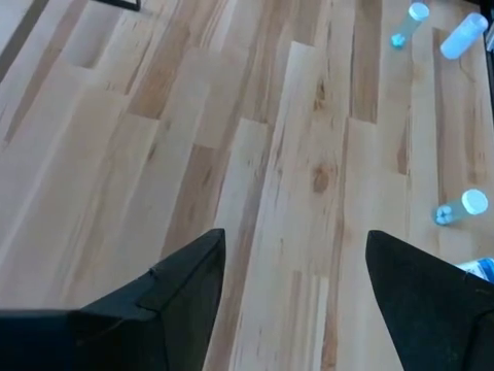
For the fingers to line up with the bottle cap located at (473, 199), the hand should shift 21 cm to the right.
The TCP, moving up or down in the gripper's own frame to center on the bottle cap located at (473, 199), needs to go 8 cm down.
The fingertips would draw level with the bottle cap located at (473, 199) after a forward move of 23 cm.
